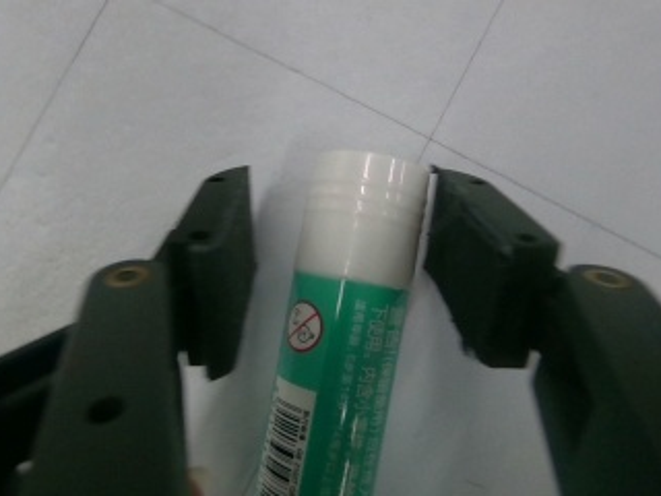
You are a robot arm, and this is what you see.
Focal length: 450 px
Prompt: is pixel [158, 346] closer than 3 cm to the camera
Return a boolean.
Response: False

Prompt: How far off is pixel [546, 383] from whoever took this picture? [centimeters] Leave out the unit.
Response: 7.6

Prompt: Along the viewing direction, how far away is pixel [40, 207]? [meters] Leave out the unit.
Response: 0.113

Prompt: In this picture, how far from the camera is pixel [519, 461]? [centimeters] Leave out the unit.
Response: 10.9

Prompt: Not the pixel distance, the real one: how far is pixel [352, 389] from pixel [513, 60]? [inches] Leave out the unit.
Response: 3.6

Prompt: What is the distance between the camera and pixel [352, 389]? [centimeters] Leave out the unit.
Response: 8.6

